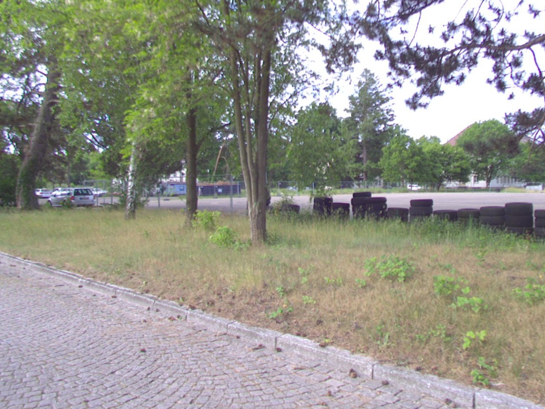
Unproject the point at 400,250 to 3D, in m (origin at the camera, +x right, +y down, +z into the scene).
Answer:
(2.35, 0.82, 8.36)

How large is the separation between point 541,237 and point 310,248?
451 centimetres

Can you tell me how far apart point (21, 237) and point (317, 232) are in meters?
7.82

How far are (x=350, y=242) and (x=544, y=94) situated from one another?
4.89 meters

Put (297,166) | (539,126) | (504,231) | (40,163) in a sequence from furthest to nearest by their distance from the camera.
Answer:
1. (40,163)
2. (297,166)
3. (504,231)
4. (539,126)

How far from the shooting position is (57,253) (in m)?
10.3

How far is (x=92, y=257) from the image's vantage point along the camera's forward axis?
929cm

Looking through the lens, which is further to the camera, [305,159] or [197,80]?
[305,159]

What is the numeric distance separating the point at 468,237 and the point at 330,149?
5.36 meters

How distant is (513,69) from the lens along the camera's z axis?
8.31 metres

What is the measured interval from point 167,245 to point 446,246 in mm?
5727

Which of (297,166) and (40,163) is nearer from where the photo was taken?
(297,166)

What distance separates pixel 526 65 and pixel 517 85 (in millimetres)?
440

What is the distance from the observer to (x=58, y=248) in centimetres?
1088

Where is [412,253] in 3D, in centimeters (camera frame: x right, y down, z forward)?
(244, 83, 793)

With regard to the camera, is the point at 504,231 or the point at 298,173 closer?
the point at 504,231

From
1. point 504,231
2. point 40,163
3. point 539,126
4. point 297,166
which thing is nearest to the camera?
point 539,126

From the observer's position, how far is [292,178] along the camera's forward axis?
1328cm

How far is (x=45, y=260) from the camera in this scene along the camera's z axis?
32.1 ft

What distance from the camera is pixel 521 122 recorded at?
846 centimetres

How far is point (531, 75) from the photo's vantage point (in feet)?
26.7

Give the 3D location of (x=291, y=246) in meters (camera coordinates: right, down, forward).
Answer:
(0.39, 0.80, 9.28)

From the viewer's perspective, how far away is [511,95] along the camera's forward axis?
8.94 metres
